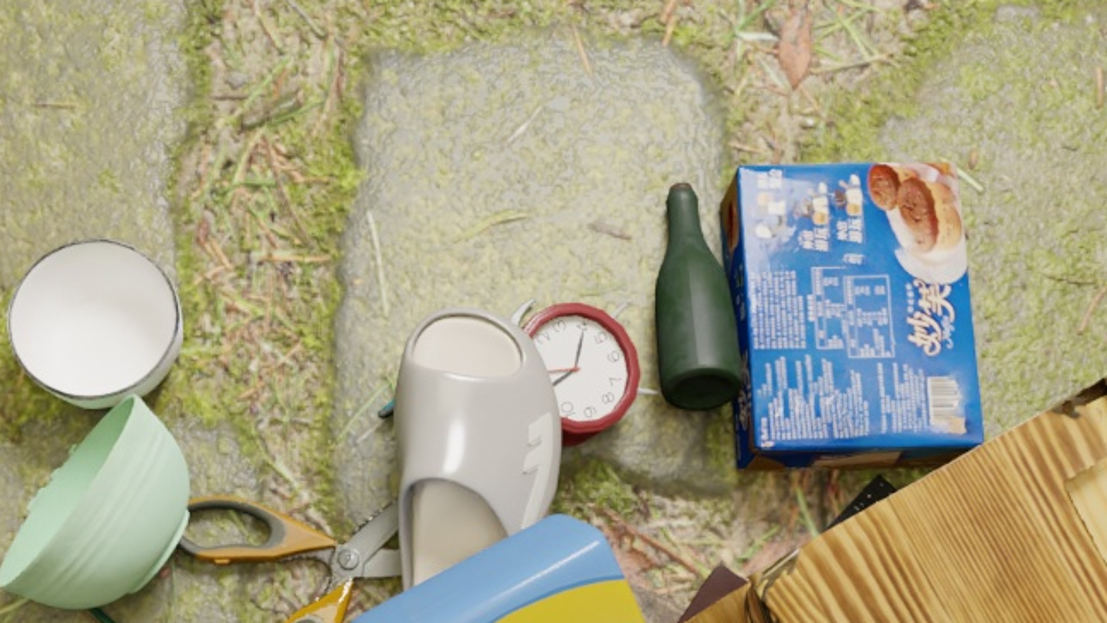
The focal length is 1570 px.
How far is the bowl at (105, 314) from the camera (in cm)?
107.8
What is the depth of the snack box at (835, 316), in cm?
108.3
